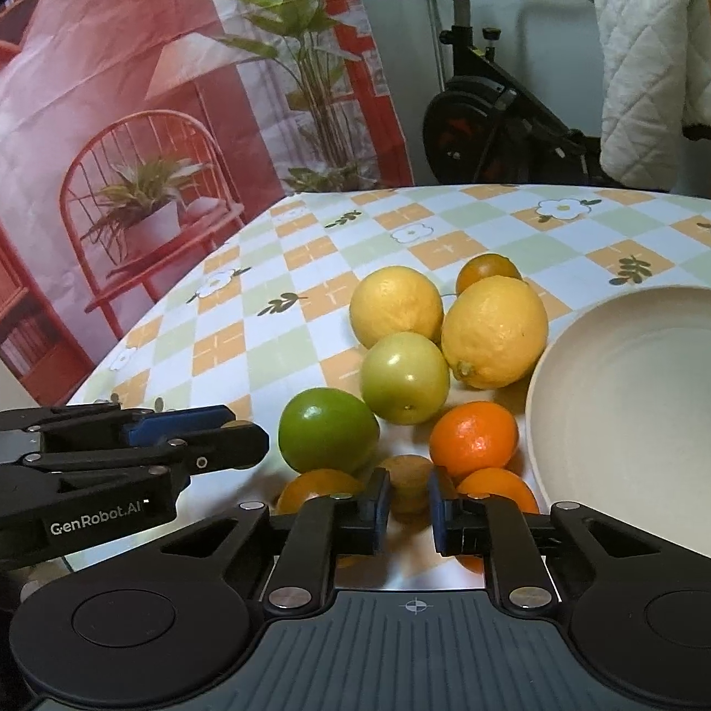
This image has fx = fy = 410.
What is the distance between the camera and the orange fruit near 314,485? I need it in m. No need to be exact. about 0.15 m
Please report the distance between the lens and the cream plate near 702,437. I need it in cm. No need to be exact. about 17 cm
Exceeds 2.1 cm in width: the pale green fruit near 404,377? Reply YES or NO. YES
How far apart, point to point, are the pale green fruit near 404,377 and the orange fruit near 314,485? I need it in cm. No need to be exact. about 8 cm
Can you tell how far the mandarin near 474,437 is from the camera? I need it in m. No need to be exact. about 0.18 m
